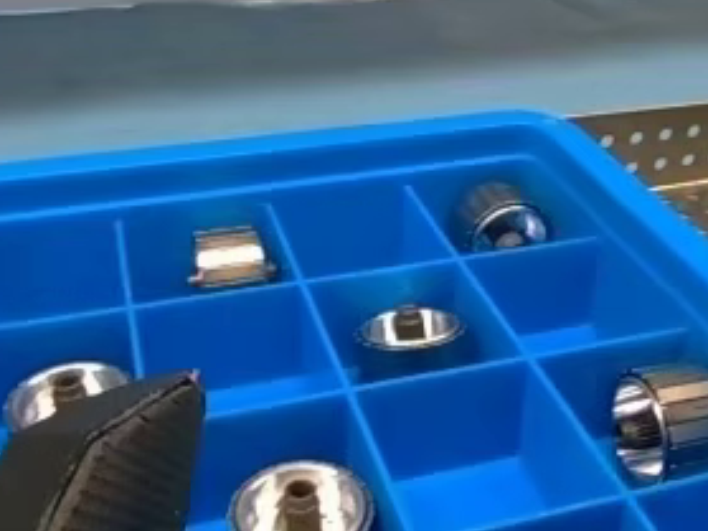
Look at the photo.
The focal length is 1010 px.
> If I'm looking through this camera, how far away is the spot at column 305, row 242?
approx. 0.382 m
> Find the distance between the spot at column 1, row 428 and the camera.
approx. 0.311 m
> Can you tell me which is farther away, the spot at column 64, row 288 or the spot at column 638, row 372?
the spot at column 64, row 288
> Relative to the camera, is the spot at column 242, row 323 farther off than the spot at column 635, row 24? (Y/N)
N
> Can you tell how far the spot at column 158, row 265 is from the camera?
approx. 0.363 m
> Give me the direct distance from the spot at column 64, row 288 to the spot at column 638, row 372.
approx. 0.196 m
